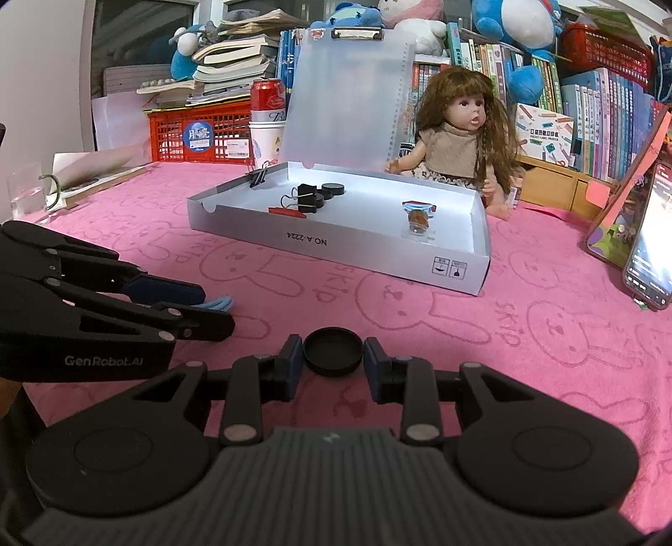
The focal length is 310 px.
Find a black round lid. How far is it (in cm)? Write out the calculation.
Pixel: (332, 351)
Edge pixels: (333, 326), (333, 376)
Size in the image = 376 − 326 = 50 px
Physical size ≈ 2.6 cm
Depth = focal length × physical size / size in the image = 310 × 2.6 / 50 = 16.1 cm
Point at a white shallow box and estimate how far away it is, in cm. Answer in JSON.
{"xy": [348, 230], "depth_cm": 24.7}
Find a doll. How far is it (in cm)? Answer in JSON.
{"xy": [465, 146], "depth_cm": 42.9}
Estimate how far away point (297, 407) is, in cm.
14.3
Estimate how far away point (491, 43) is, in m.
0.432
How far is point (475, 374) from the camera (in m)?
0.079
